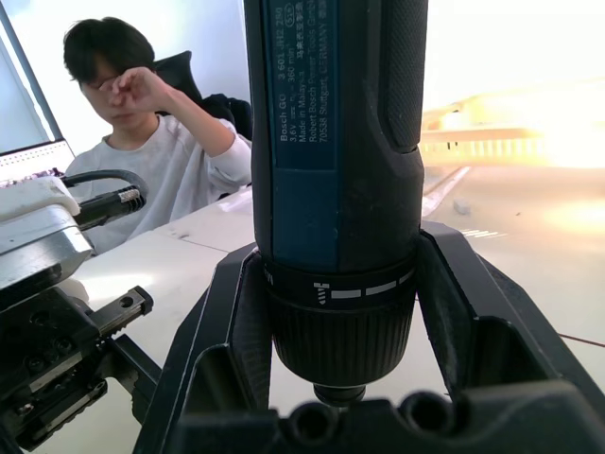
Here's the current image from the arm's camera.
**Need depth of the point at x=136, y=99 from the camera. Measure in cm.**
It's 77.3 centimeters away.

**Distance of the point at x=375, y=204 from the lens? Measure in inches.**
Around 2.7 inches.

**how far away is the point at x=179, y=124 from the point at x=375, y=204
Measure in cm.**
91.4 centimeters

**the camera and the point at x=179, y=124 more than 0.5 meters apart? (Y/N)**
Y

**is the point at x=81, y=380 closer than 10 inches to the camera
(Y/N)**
Y

